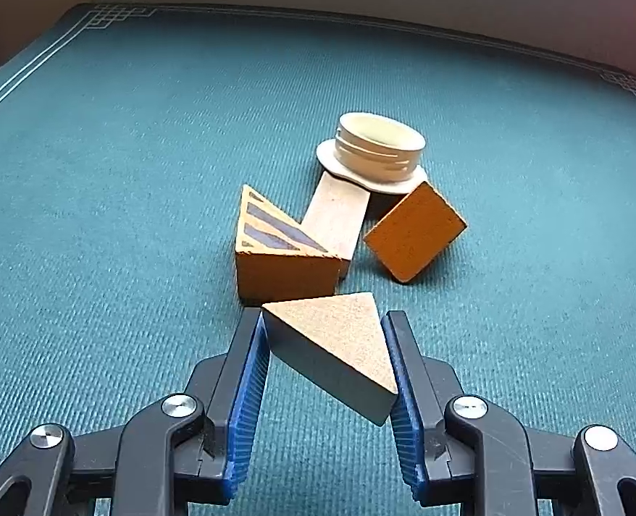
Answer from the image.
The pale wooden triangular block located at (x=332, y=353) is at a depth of 10.0 centimetres.
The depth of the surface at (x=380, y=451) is 15.2 centimetres.
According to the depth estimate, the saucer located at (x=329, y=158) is 23.9 centimetres from the camera.
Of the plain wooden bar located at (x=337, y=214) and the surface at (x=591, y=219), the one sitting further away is the surface at (x=591, y=219).
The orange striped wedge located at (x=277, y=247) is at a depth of 17.2 centimetres.
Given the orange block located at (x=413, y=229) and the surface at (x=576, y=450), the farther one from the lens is the orange block located at (x=413, y=229).
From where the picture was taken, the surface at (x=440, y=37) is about 44.0 centimetres away.
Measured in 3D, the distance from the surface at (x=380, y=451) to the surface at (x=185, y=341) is 8.7 centimetres.
